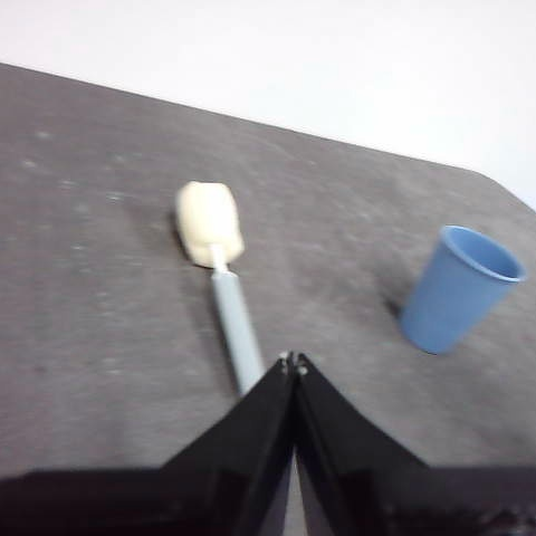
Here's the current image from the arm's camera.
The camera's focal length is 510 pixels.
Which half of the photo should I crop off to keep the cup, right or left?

left

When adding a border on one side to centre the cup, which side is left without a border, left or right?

left

